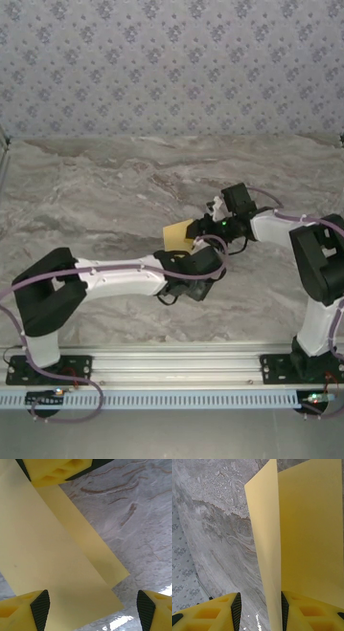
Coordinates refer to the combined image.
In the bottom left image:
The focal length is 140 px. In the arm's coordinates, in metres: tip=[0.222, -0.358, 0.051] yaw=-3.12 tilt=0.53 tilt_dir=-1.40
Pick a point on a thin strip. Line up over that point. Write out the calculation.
Thin strip: pixel (92, 548)
Spot straight below the gripper: (96, 586)
Error right in the picture ≈ -0.002 m
Error up in the picture ≈ 0.034 m
Picture right, in the arm's axes = (cos(yaw), sin(yaw)) = (cos(-3.12), sin(-3.12)) = (-1.000, -0.022)
Picture up, in the arm's axes = (-sin(yaw), cos(yaw)) = (0.022, -1.000)
Move = error right * picture right + error up * picture up = -0.002 * (-1.000, -0.022) + 0.034 * (0.022, -1.000) = (0.003, -0.034) m
Target = tip + move = (0.222, -0.358) + (0.003, -0.034) = (0.225, -0.392) m
Distance to move = sqrt(0.003^2 + (-0.034)^2) = 0.034 m
Already lined up (within 0.02 m)? 0.034 >= 0.02, so no
